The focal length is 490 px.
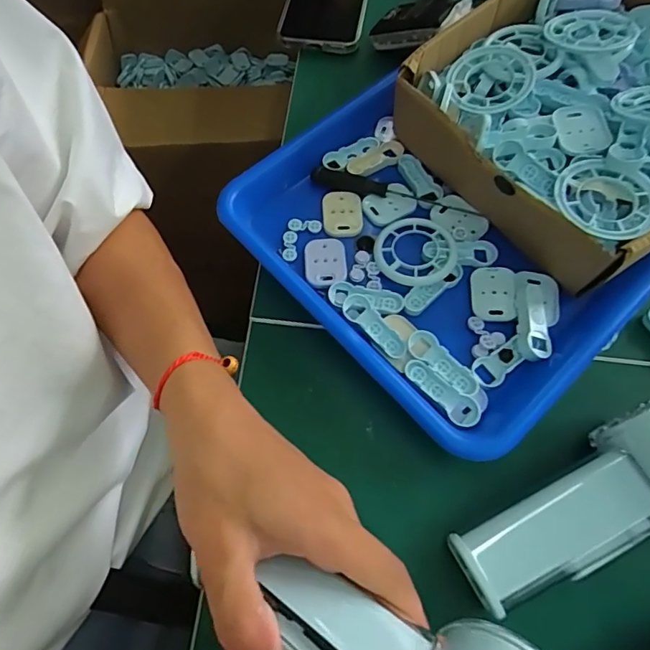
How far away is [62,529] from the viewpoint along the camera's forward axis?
287mm

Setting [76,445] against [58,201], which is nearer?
[58,201]

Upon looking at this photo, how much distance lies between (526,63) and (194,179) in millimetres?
410

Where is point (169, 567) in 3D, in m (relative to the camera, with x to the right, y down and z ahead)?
(-0.109, 0.165, 0.353)

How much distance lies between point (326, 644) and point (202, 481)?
0.076 m

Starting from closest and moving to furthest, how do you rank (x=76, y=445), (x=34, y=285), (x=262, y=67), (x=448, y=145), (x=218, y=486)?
(x=218, y=486)
(x=34, y=285)
(x=76, y=445)
(x=448, y=145)
(x=262, y=67)

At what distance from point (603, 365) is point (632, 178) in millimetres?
118

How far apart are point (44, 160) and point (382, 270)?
225 mm

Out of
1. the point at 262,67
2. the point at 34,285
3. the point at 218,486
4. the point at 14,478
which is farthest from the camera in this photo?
the point at 262,67

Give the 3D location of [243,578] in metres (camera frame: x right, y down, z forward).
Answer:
(-0.033, 0.097, 0.201)

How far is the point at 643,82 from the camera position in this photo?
0.338 meters

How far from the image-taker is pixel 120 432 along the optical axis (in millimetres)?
325

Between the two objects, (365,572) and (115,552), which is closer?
(365,572)

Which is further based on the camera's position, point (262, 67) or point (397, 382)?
point (262, 67)

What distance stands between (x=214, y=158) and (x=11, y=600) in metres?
0.489

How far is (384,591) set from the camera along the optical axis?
21.7 centimetres

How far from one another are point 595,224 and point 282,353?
207 mm

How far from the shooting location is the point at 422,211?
37.4 cm

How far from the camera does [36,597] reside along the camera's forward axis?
272mm

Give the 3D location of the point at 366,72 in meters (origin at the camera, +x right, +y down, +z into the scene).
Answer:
(0.040, -0.247, 0.463)

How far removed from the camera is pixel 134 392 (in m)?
0.337

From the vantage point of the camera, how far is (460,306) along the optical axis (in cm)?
35.1

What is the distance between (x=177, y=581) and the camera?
1.145 ft
